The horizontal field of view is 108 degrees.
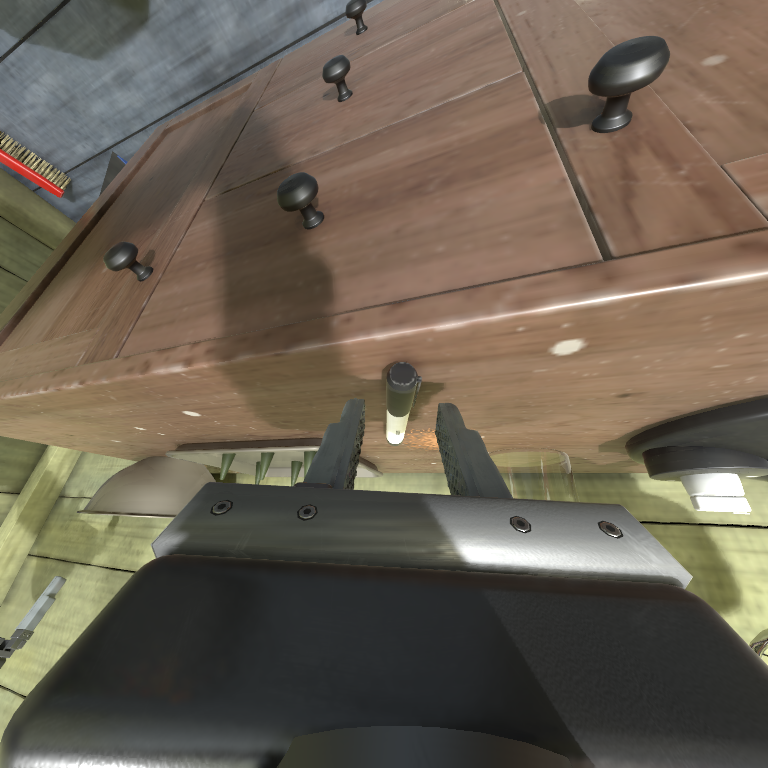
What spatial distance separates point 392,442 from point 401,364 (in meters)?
0.124

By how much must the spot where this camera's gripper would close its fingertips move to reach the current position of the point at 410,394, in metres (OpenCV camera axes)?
(0.006, -0.013, 0.000)

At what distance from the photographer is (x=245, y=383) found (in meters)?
0.200

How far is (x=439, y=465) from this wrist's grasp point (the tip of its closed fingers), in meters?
0.306

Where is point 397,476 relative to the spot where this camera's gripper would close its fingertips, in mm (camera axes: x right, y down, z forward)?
(16, 157, 369)

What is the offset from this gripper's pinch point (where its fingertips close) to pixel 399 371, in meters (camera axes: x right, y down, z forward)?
(-0.001, -0.026, -0.007)

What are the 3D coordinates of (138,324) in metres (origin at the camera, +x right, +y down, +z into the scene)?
(-0.226, -0.055, 0.257)

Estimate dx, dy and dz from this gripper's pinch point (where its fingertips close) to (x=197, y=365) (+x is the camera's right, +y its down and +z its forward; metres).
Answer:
(-0.131, -0.031, 0.018)

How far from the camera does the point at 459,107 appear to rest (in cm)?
23.9

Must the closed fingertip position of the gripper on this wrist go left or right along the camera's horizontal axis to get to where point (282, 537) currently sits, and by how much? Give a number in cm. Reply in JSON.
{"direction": "left", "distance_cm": 3.2}

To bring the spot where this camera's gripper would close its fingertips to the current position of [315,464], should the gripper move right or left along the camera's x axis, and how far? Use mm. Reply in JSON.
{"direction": "left", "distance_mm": 35}

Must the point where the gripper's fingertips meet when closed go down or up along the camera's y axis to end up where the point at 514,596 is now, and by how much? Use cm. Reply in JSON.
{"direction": "down", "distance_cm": 1.9}

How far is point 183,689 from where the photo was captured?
0.123 feet

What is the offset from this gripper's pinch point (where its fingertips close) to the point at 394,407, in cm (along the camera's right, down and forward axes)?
(-0.3, -0.4, 1.7)

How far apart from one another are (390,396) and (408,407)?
0.020 metres

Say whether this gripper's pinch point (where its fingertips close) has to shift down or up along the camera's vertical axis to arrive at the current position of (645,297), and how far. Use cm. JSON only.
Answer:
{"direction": "up", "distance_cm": 5.2}

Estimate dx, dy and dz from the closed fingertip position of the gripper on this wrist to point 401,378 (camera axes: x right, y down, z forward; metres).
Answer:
(0.000, -0.022, -0.009)

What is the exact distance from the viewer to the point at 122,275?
1.127ft

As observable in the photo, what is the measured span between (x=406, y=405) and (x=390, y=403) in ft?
0.034

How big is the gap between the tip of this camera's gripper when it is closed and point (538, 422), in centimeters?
14.7
